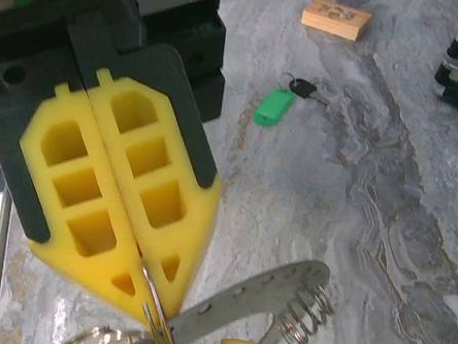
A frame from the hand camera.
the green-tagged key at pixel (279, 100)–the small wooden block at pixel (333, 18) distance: 12.1 centimeters
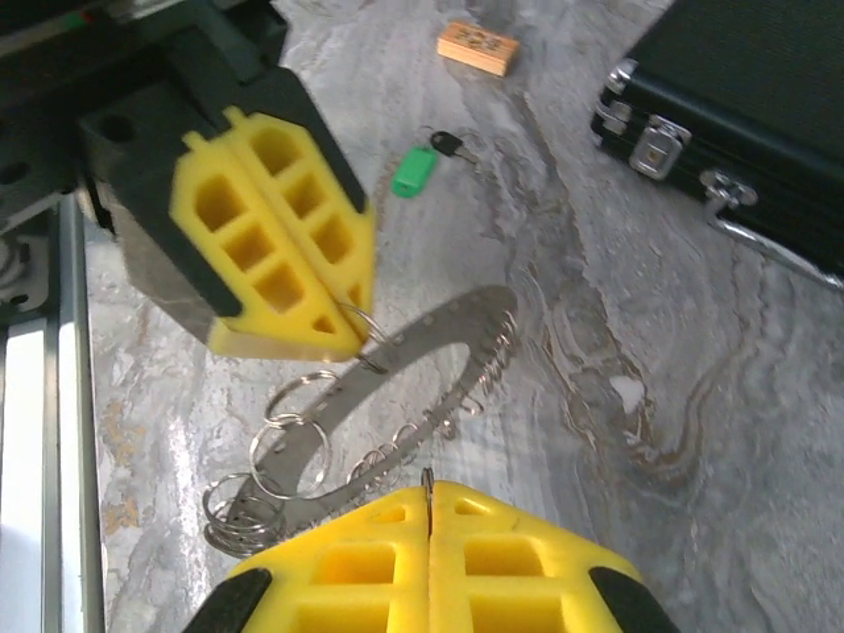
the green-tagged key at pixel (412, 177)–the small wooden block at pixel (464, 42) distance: 13.9 centimeters
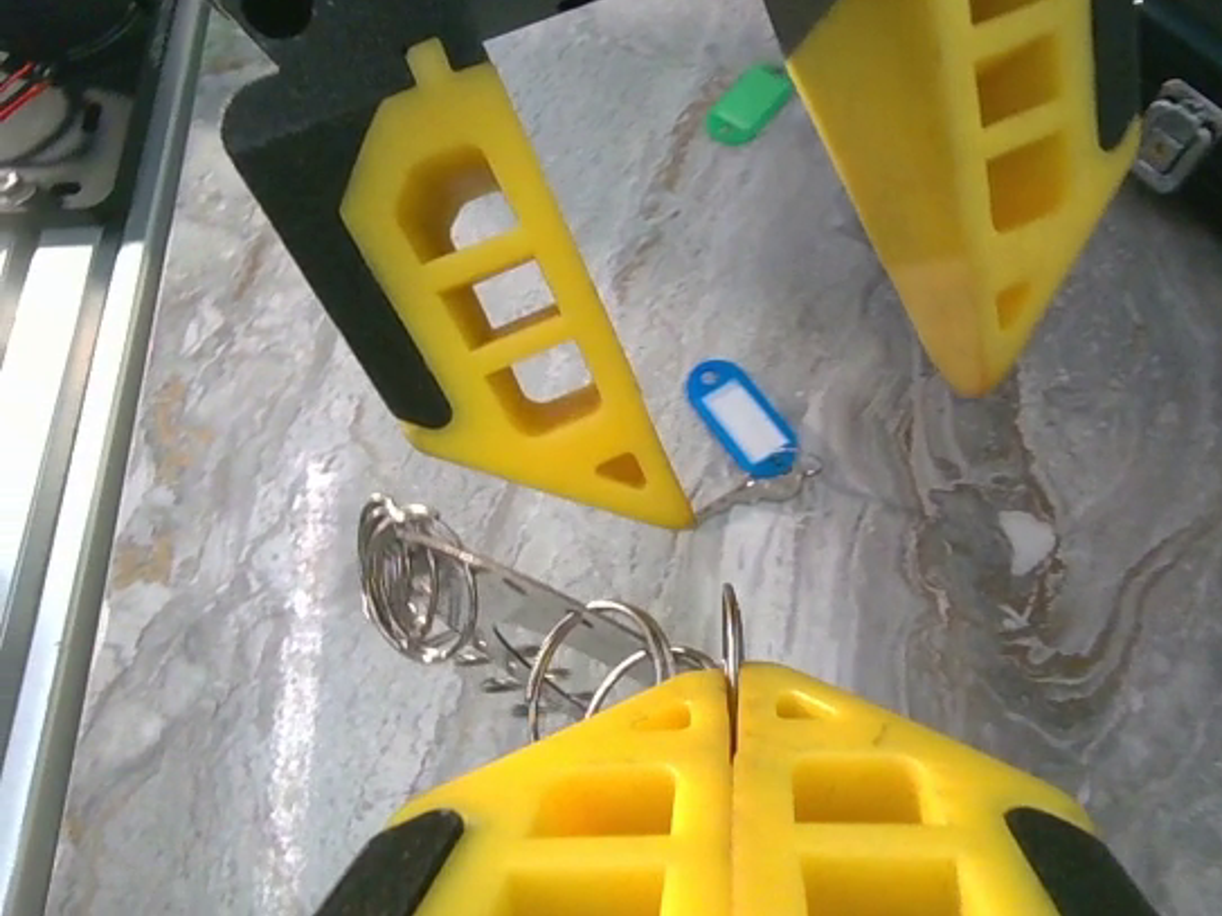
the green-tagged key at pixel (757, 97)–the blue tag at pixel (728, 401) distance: 14.0 centimeters
